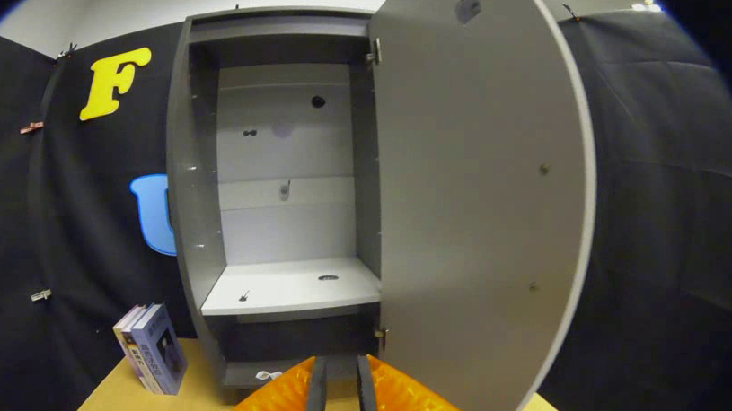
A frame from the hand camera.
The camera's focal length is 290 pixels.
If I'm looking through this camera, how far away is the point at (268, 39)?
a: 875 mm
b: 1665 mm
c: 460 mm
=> c
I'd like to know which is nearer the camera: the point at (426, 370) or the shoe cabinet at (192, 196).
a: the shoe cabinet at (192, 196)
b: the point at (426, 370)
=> b
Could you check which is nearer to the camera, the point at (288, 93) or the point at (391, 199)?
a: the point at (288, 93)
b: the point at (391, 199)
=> b
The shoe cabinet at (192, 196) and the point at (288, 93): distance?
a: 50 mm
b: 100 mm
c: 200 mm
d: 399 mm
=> d
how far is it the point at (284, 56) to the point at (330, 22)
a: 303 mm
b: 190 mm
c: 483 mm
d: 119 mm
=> b
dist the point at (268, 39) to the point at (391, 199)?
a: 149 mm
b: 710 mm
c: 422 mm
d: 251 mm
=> c
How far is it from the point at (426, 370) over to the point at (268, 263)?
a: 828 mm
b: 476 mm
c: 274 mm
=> b
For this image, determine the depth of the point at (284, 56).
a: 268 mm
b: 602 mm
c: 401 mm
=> b
